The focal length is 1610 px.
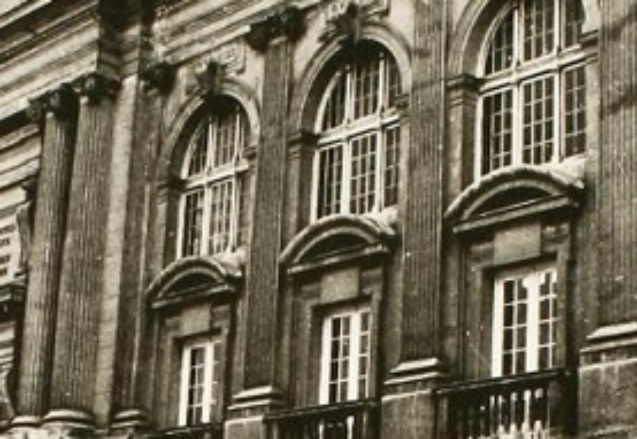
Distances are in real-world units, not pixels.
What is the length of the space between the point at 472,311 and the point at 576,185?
248 centimetres

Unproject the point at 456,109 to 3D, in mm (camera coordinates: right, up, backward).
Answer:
(2052, 1641, -24102)

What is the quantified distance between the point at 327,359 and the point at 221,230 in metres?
3.86

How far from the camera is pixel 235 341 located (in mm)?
26836

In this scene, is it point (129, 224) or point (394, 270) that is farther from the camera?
point (129, 224)

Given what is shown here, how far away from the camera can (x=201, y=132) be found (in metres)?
29.4

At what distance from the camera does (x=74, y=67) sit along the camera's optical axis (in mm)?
30911

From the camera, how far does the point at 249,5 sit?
1115 inches

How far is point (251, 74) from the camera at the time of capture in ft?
92.1

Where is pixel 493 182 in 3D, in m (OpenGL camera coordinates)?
(2.48, 0.52, -22.98)

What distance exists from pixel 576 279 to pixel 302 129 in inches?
257

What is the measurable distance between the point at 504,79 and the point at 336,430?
581cm

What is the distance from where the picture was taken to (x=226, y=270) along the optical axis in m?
27.2

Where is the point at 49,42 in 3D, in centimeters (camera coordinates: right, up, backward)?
(-528, 347, -3154)

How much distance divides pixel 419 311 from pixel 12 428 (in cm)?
937

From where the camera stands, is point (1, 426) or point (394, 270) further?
point (1, 426)

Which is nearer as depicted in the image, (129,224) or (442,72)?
(442,72)

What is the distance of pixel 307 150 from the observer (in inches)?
1050

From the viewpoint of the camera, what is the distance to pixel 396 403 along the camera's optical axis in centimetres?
2306

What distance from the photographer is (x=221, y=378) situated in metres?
27.1

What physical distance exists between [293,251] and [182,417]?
160 inches
